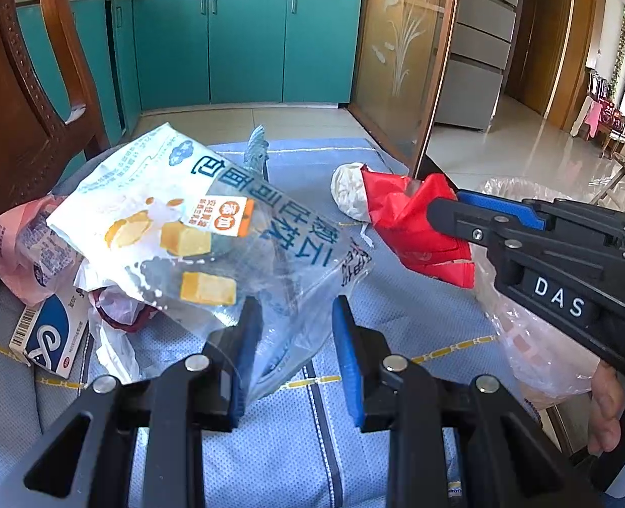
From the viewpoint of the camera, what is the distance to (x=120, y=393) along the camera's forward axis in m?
0.063

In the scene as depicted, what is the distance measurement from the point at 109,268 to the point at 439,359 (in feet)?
0.683

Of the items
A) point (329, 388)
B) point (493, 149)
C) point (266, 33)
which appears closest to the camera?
point (329, 388)

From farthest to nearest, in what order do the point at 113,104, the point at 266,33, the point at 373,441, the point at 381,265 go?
1. the point at 266,33
2. the point at 113,104
3. the point at 381,265
4. the point at 373,441

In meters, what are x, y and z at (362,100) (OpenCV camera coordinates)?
(0.299, -0.869, 1.599)

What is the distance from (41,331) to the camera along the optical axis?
0.499 feet

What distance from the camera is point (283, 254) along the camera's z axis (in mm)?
102

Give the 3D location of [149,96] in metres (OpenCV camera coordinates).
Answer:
(-0.924, -0.884, 1.417)

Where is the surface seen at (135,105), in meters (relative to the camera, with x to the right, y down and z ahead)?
(-0.949, -0.787, 1.324)

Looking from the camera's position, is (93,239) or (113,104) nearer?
(93,239)

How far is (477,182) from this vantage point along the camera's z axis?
4.468ft

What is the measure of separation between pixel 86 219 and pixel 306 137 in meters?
1.462

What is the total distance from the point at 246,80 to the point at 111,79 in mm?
769

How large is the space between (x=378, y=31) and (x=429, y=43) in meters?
0.497

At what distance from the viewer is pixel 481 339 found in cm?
20.9

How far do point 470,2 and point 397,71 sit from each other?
33.95 inches

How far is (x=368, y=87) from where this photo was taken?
58.93 inches

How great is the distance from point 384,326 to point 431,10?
3.959 feet

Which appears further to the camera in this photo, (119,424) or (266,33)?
(266,33)

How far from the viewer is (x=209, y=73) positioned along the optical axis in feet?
4.683

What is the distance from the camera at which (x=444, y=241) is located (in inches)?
6.53

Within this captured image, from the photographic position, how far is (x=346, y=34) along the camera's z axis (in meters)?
1.427

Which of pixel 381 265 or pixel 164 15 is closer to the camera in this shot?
pixel 381 265
